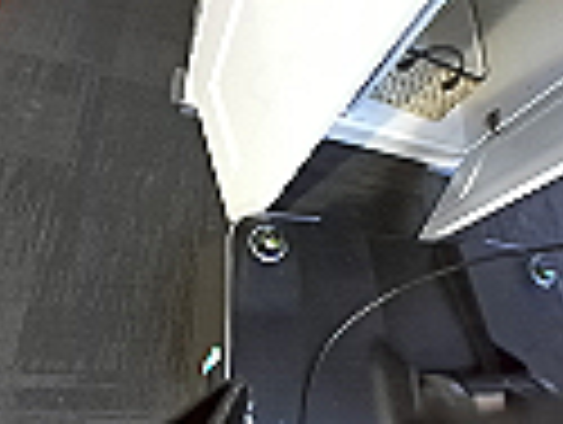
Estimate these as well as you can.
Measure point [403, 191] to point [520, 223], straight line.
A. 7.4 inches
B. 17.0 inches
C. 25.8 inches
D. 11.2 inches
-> B.
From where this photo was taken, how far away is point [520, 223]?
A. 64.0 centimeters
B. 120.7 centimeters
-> B.
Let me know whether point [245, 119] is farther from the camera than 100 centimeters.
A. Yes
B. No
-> B.
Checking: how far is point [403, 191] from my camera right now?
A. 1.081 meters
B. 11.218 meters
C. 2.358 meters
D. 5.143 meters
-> A.
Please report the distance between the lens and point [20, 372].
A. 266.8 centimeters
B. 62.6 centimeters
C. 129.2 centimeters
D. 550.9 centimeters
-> B.
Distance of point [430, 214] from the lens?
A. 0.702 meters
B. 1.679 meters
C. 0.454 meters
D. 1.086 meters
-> D.
